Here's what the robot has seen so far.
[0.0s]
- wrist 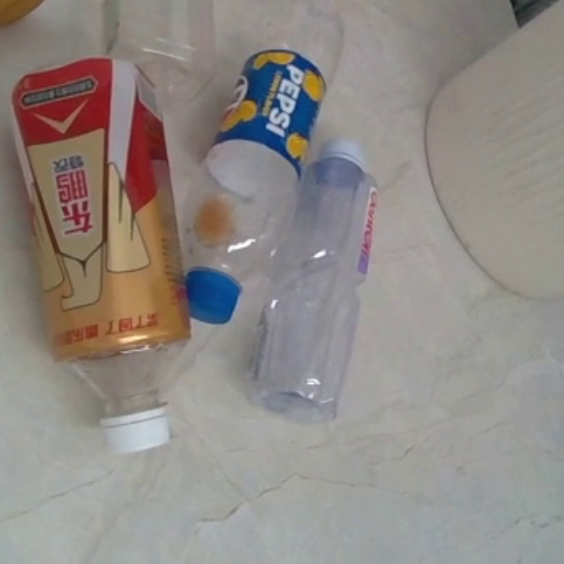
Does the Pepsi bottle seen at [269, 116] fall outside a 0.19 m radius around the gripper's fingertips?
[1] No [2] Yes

2

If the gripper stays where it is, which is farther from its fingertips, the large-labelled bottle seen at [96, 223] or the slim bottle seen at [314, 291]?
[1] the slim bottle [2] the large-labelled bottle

1

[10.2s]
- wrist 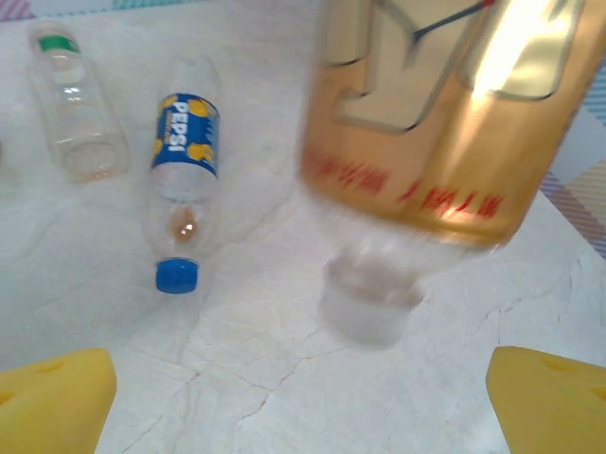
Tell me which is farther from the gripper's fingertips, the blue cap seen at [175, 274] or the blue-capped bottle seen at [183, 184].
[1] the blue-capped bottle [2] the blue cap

1

